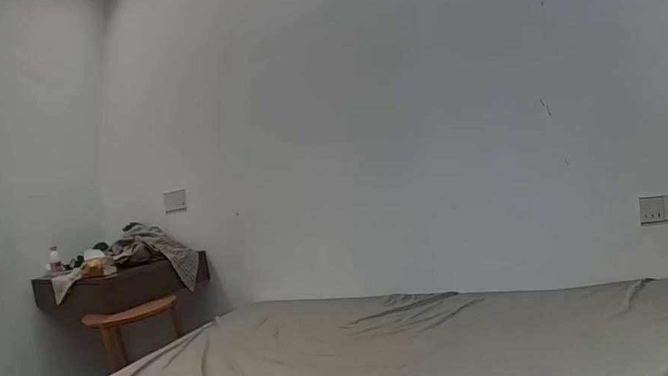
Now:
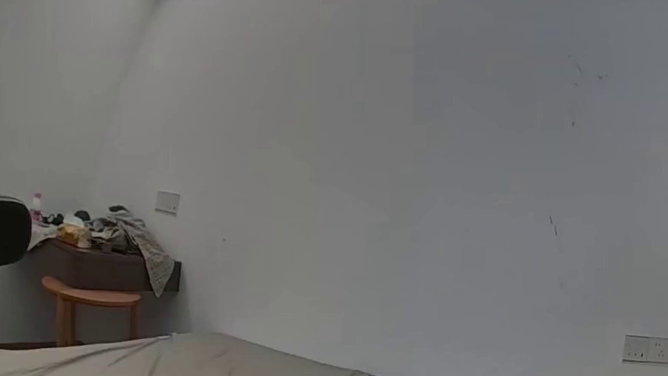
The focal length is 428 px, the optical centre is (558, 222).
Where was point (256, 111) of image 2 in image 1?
[231, 84]
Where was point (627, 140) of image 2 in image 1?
[600, 7]
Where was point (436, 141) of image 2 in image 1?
[411, 55]
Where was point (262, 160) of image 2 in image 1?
[250, 127]
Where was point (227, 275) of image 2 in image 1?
[250, 246]
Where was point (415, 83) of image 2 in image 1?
[376, 6]
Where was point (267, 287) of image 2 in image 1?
[290, 243]
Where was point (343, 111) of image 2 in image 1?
[313, 56]
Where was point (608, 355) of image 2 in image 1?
[626, 221]
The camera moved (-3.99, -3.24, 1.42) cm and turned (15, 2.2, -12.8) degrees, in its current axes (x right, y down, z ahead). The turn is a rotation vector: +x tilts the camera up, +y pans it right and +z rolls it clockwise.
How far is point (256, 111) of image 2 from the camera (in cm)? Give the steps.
In image 1: (231, 84)
Lens distortion: too large to triangulate
Estimated depth ≈ 153.3 cm
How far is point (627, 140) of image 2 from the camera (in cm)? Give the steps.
In image 1: (600, 7)
Lens distortion: too large to triangulate
Estimated depth ≈ 158.5 cm
